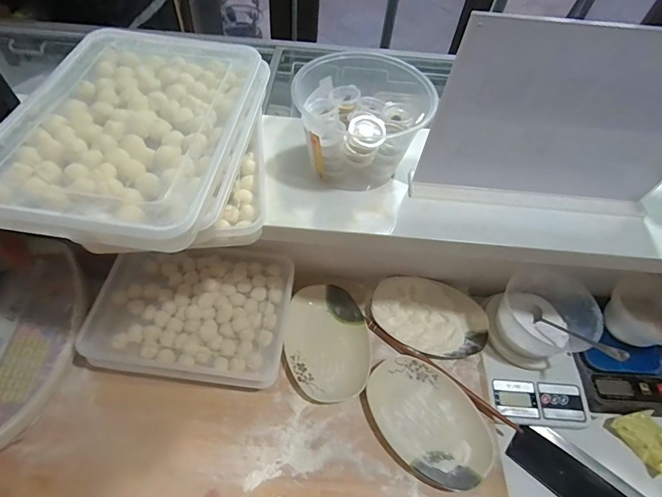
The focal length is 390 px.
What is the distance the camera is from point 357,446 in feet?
1.863

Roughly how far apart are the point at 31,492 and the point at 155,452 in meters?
0.157

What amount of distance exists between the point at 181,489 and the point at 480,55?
0.634 m

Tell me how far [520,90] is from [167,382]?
2.026 feet

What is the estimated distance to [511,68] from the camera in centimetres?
39.5

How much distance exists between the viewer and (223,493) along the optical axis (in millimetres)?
518

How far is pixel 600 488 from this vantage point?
58.8cm

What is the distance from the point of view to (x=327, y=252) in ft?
2.278

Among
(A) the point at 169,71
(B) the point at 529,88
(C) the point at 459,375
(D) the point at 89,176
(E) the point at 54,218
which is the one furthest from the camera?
(C) the point at 459,375

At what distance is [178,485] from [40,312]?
33.0 cm

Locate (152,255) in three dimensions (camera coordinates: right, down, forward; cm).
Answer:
(-31.2, 1.3, 66.7)

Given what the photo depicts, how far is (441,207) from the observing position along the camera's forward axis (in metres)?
0.504

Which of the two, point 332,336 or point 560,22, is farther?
point 332,336

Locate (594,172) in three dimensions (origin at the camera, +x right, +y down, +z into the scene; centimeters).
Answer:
(32.8, -9.4, 50.5)

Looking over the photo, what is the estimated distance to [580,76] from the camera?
403 mm

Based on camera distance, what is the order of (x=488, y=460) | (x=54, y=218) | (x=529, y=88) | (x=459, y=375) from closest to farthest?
(x=54, y=218) < (x=529, y=88) < (x=488, y=460) < (x=459, y=375)

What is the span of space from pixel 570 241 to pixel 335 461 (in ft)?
1.402

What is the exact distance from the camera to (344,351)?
2.129 feet

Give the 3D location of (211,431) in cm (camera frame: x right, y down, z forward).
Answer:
(-17.7, 27.0, 56.8)

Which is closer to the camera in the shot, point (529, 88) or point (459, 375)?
point (529, 88)

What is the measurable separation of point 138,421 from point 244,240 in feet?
1.135

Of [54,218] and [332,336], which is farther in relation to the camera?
[332,336]

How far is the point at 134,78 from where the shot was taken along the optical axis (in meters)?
0.461
